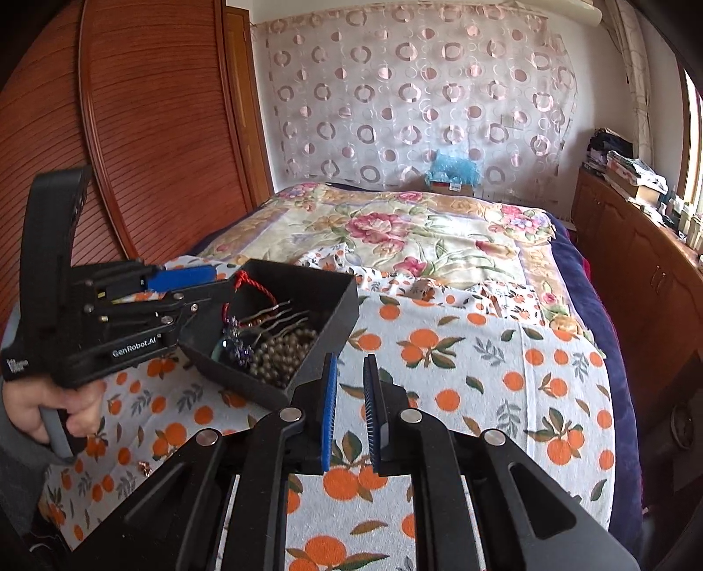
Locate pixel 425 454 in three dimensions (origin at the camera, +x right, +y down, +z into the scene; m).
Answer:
(0.020, 0.042, 0.060)

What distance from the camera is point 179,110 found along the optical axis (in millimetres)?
722

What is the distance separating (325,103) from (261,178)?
835 mm

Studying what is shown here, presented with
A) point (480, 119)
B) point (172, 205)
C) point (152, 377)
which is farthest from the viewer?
point (480, 119)

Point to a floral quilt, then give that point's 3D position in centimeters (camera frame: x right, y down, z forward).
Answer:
[395, 229], at (17.7, -26.0, 102.4)

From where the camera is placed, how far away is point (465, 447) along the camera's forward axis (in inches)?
2.70

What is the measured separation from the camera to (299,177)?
212.3 centimetres

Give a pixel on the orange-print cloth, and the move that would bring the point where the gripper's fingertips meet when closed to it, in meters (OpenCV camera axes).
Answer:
(483, 359), offset (0.123, 0.023, 0.096)

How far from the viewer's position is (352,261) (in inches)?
33.57

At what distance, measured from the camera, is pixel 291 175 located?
2134mm

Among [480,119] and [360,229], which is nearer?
[360,229]

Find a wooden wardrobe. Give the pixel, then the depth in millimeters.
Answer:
(154, 131), 654 millimeters

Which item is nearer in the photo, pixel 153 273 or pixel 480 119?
pixel 153 273

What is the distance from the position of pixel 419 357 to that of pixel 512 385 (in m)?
0.092

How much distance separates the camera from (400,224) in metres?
1.058

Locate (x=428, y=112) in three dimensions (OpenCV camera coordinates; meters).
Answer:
(0.538, -1.258, 1.493)

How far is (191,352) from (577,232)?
2.163 metres

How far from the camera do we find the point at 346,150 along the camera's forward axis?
1861 millimetres

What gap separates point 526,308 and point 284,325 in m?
0.652

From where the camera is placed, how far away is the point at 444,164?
65.81 inches
